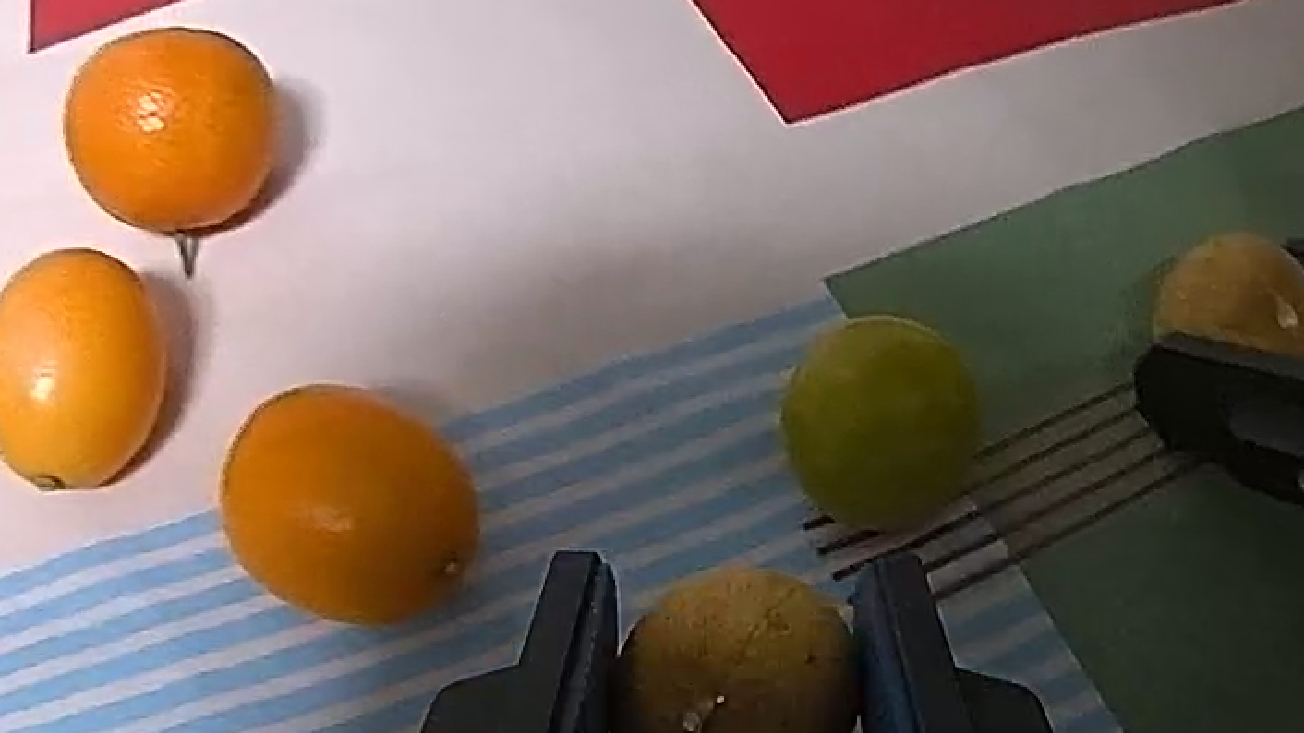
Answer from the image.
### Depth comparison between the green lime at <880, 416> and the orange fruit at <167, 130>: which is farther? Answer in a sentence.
Of the green lime at <880, 416> and the orange fruit at <167, 130>, the one with the larger depth is the orange fruit.

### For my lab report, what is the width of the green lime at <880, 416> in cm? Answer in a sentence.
To fit around the green lime at <880, 416>, the fingers should spread 2.7 cm.

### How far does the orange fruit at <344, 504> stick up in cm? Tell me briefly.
The orange fruit at <344, 504> rises 2.6 cm from the tabletop.

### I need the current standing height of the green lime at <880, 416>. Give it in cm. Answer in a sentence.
In this pose, the height of the green lime at <880, 416> is 2.3 cm.

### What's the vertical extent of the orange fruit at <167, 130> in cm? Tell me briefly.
The orange fruit at <167, 130> stands 3.4 cm high.

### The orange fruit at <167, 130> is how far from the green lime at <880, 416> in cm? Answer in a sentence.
The real-world distance between the green lime at <880, 416> and the orange fruit at <167, 130> is approximately 12.5 cm.

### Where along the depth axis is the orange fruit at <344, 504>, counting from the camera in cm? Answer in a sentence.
From where the picture was taken, the orange fruit at <344, 504> is about 13.2 cm away.

